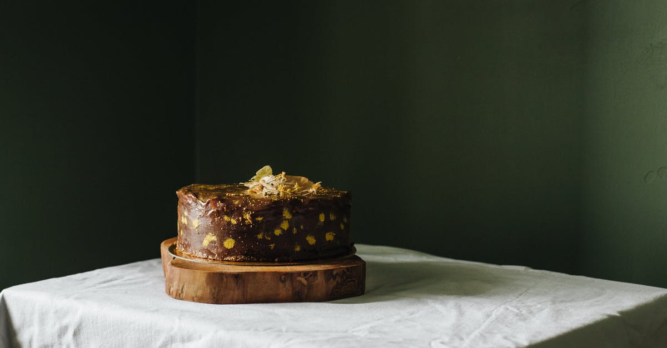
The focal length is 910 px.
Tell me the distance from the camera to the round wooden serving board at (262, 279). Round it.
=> 40 inches
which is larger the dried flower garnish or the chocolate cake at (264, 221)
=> the chocolate cake
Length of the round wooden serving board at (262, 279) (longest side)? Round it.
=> 9 inches
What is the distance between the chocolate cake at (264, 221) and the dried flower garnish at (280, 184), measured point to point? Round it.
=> 3 inches
